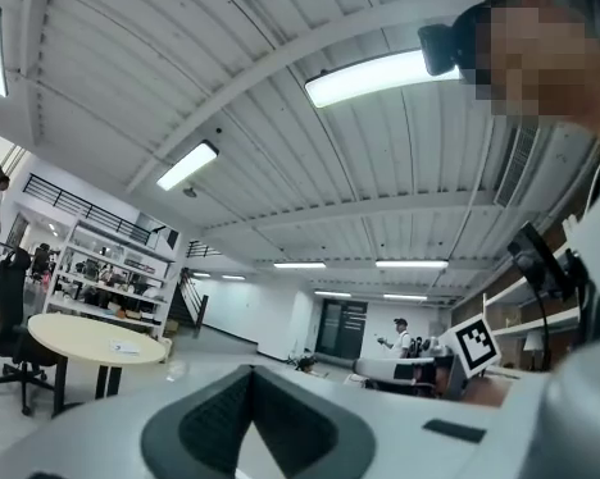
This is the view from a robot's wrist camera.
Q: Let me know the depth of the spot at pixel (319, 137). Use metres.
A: about 1.89m
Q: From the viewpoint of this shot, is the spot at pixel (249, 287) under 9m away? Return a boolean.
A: true
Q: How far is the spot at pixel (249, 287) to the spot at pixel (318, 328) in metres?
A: about 2.97m
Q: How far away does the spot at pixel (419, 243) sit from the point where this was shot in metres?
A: about 3.35m
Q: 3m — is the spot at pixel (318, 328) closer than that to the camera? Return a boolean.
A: false
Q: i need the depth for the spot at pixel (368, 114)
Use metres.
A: about 1.60m
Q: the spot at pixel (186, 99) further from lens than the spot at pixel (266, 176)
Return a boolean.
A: false
